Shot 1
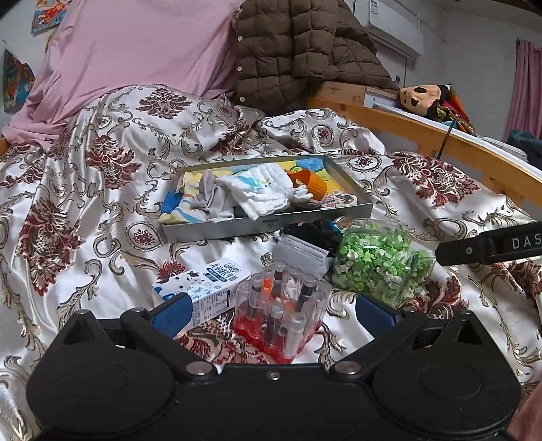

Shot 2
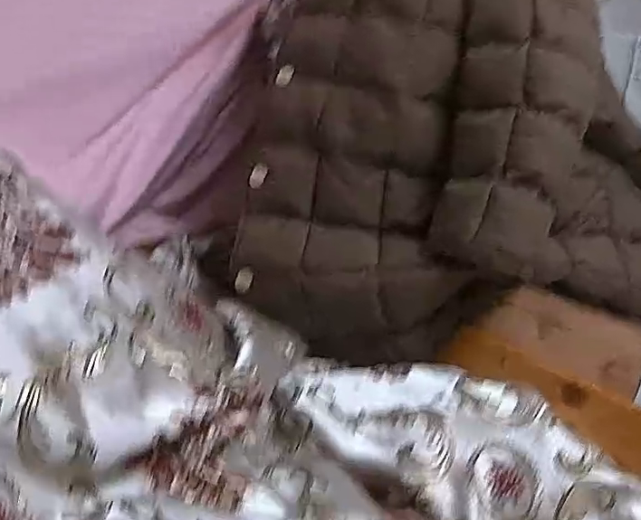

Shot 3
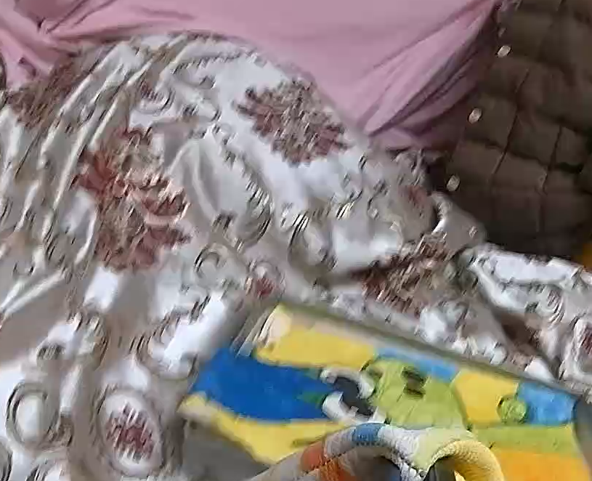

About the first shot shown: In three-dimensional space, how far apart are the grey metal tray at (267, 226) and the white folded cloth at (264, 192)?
Roughly 54 millimetres
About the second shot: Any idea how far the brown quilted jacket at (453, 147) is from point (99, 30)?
Roughly 516 millimetres
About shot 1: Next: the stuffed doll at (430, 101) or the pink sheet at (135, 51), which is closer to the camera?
The stuffed doll
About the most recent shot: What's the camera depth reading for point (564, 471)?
Roughly 420 millimetres
